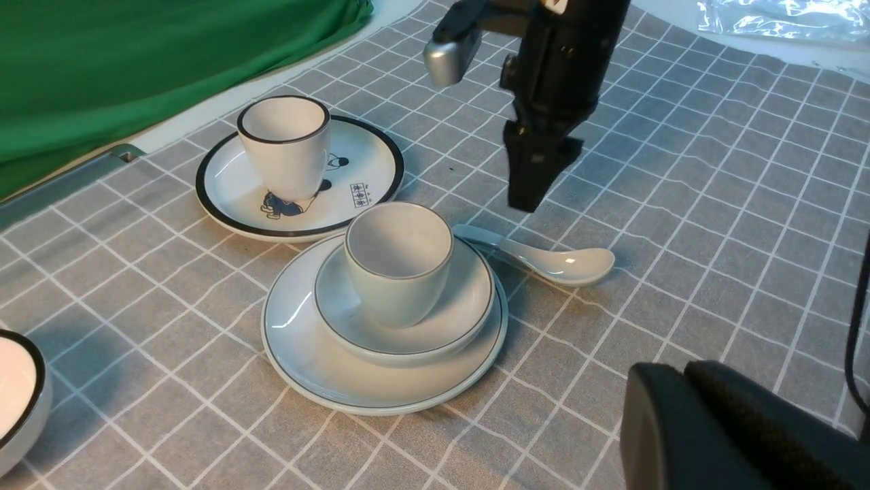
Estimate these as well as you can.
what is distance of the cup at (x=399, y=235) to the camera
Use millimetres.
434 millimetres.
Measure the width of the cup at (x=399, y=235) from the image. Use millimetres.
69 millimetres.
